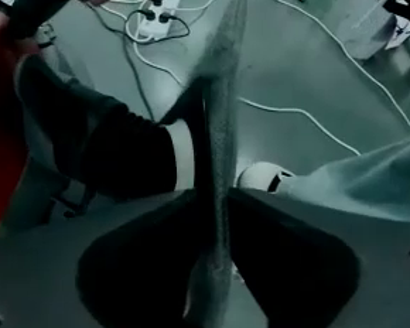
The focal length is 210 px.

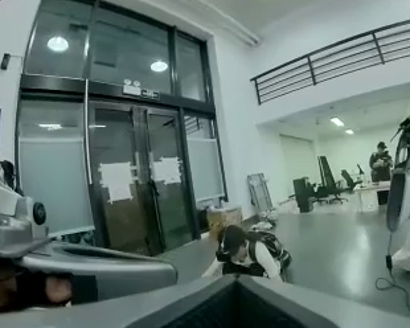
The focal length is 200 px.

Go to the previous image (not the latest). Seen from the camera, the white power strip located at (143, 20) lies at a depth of 61 cm.
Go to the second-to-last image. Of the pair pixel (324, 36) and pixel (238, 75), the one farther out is pixel (324, 36).
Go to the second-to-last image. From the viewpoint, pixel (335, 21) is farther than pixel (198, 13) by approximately 14 cm.
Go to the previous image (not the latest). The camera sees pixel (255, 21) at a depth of 71 cm.
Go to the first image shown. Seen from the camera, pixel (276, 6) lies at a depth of 76 cm.
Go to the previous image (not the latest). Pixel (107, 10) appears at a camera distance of 60 cm.
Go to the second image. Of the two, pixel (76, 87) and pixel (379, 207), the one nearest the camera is pixel (76, 87).
